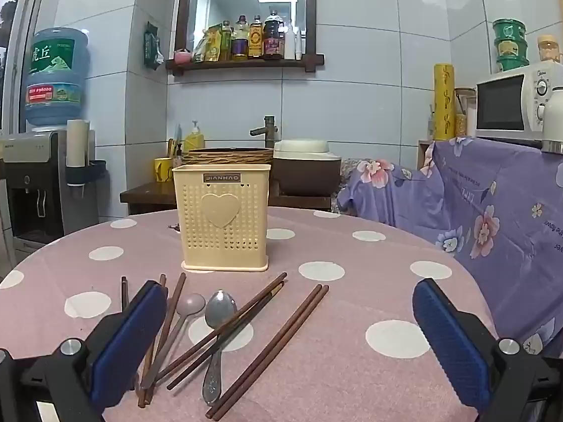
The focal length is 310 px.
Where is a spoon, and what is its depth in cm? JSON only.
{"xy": [220, 309], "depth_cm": 31.1}
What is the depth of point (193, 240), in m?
0.437
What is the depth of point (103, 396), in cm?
5.6
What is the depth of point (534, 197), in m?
0.567
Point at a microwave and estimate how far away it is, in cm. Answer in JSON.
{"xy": [511, 98], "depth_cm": 77.5}
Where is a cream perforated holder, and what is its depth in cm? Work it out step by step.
Position in the image: (220, 199)
Edge pixels: (179, 216), (266, 218)
Apparent span = sqrt((266 - 179)^2 + (218 - 216)^2) = 87 px
True span: about 12.8 cm
Depth = focal length * true span / apparent span = 310 * 12.8 / 87 = 45.6 cm
